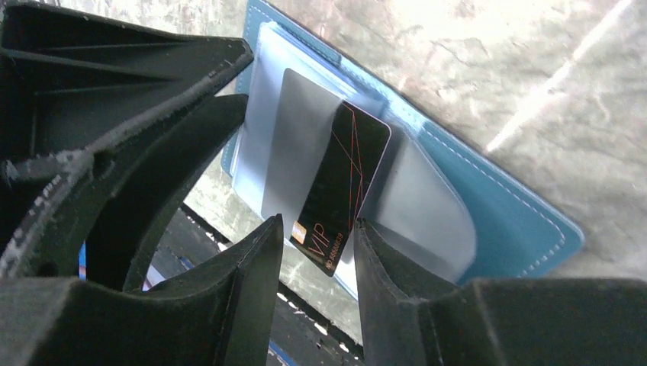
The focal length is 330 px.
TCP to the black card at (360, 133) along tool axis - 1.4 cm
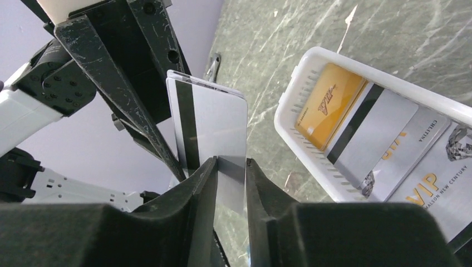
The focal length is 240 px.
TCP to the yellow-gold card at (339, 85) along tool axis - 11.8 cm
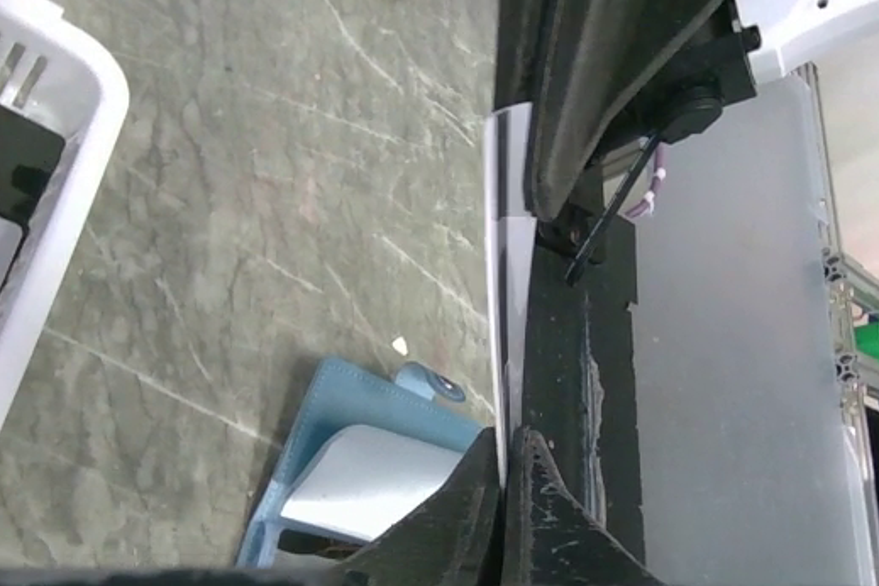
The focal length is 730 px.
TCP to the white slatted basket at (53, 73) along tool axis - 15.6 cm
